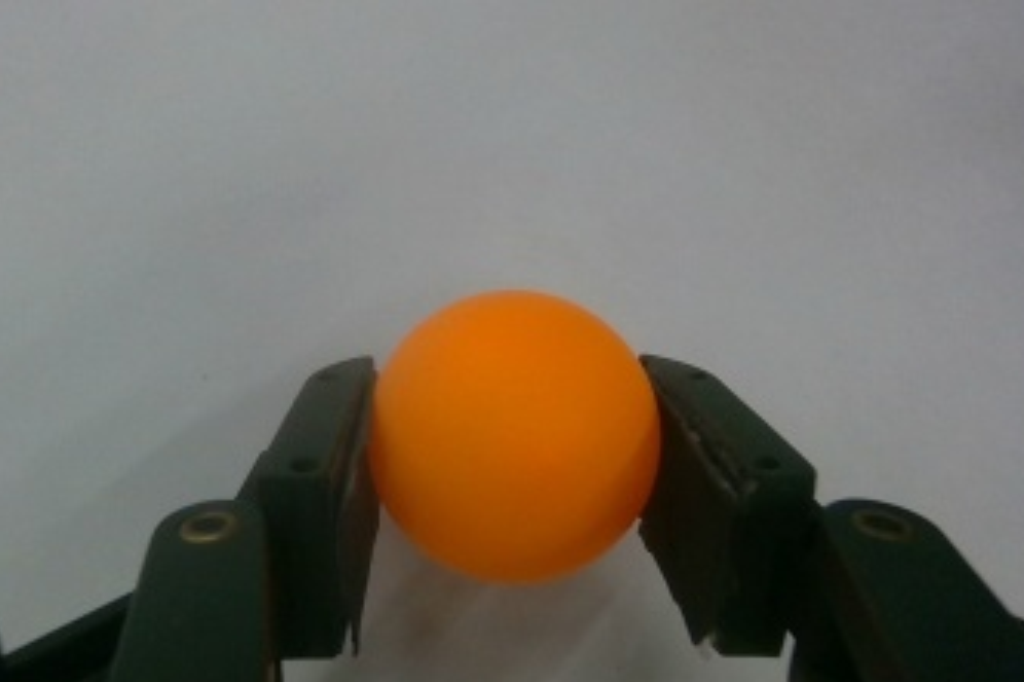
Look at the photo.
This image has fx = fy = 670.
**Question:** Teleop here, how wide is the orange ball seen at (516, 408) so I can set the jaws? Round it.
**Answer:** approximately 3 centimetres

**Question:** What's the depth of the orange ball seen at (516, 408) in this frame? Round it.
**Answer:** approximately 7 centimetres

